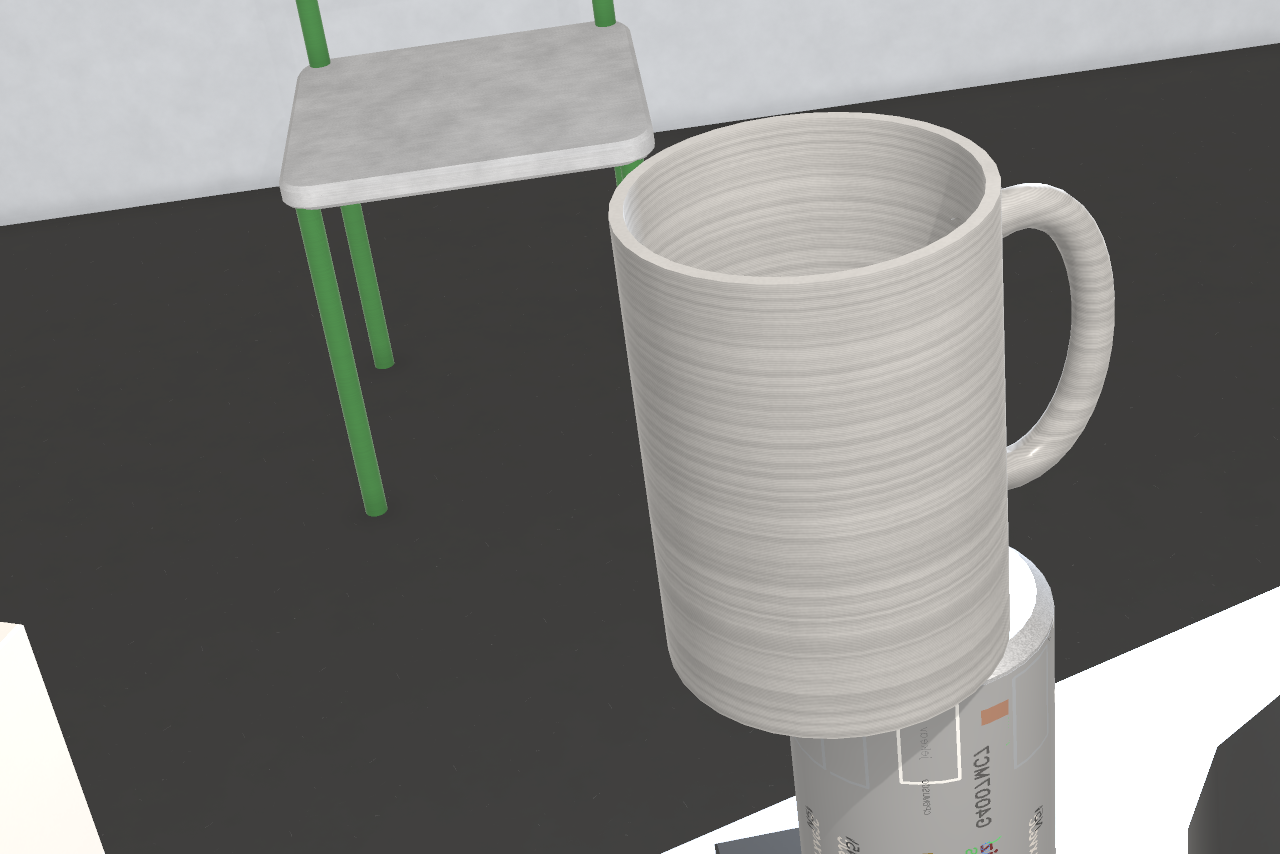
Give me the depth of the mug seen at (838, 409). The estimated depth of the mug seen at (838, 409) from the camera is 38 centimetres.
Which is at less depth: the point at (679, 166) or the point at (1016, 517)? When the point at (679, 166) and the point at (1016, 517) are compared by distance to the camera, the closer is the point at (679, 166).
How far into the scene is the point at (66, 830), counting from the camera? From the viewpoint of this photo, the point at (66, 830) is 48 centimetres away.
Please tell me whether the point at (290, 238) or the point at (36, 459) is farther from the camera. In this photo, of the point at (290, 238) and the point at (36, 459), the more distant one is the point at (290, 238).
